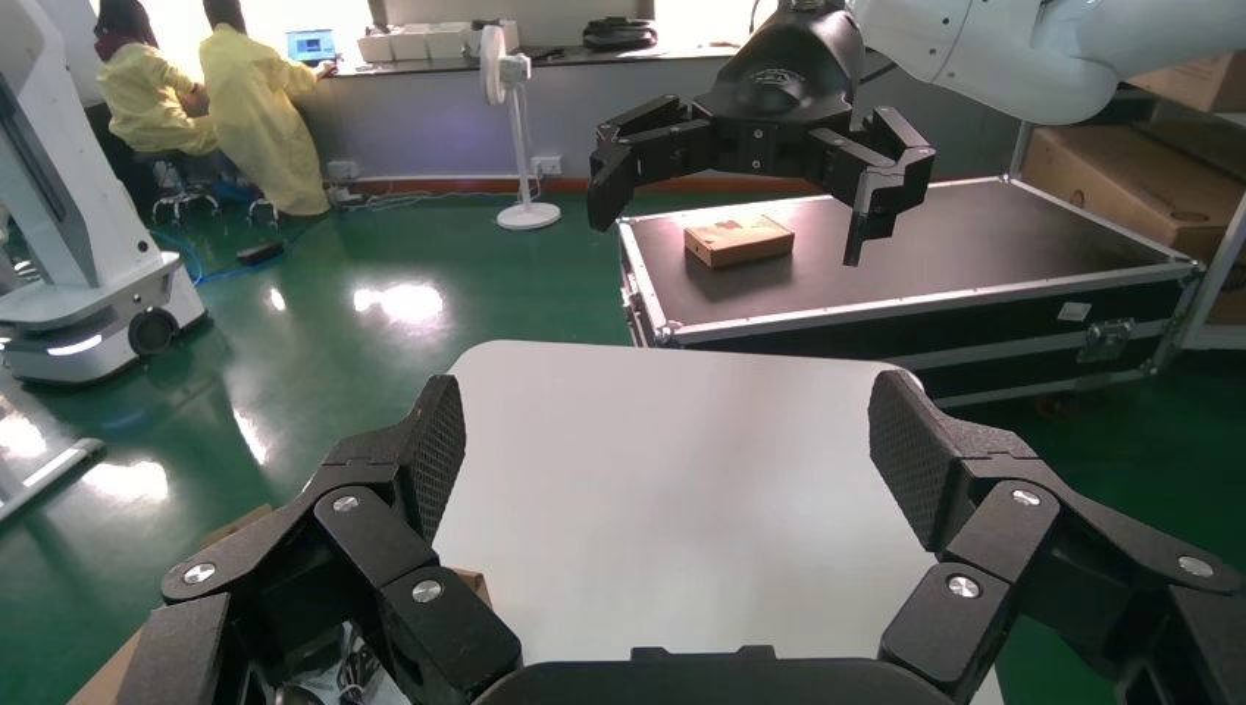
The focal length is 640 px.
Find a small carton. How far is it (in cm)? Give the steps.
Pixel: (739, 240)
Endpoints: (688, 250), (791, 232)
Span in pixels = sqrt((791 - 688)^2 + (250 - 232)^2) = 105 px
Actual span ≈ 27.7 cm
Distance from the camera = focal length * actual span / span in pixels = 640 * 27.7 / 105 = 168.8 cm
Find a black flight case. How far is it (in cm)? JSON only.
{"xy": [911, 265], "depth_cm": 165.4}
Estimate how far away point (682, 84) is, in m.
3.346
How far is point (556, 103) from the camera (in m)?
3.470
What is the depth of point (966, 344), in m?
1.588
